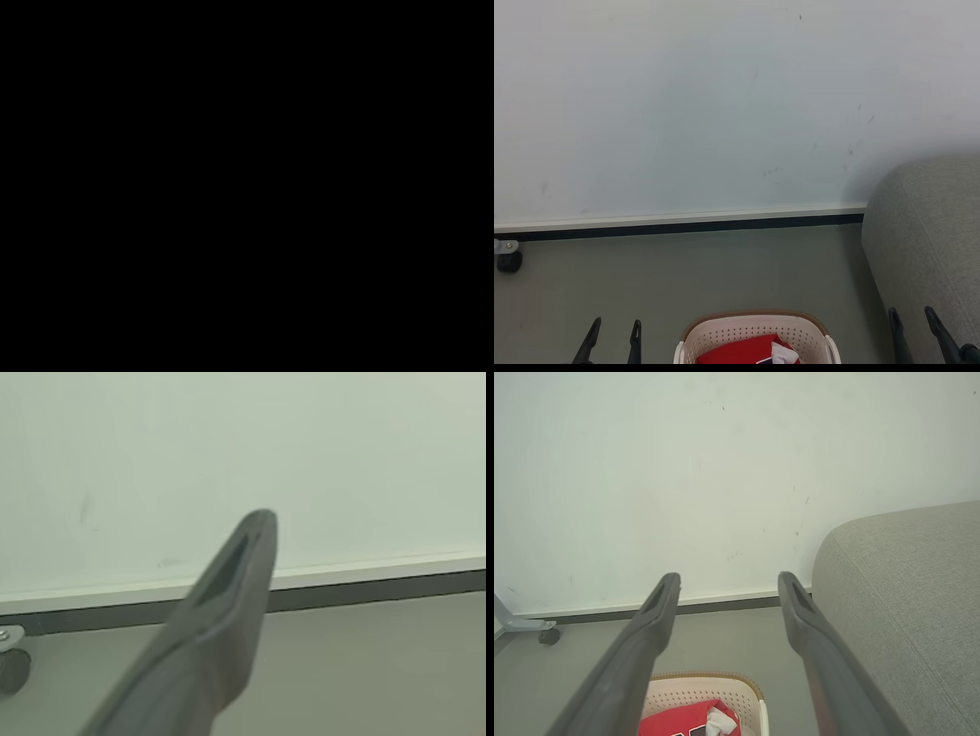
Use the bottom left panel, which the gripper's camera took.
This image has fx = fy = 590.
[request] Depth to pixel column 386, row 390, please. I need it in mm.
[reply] roughly 642 millimetres
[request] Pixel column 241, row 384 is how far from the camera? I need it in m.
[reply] roughly 0.656 metres
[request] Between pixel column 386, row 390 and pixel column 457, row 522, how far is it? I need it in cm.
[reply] roughly 21.0 centimetres
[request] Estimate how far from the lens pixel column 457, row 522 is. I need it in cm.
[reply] roughly 72.8 centimetres
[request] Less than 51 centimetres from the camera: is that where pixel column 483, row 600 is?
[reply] no
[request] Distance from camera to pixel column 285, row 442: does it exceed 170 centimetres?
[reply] no
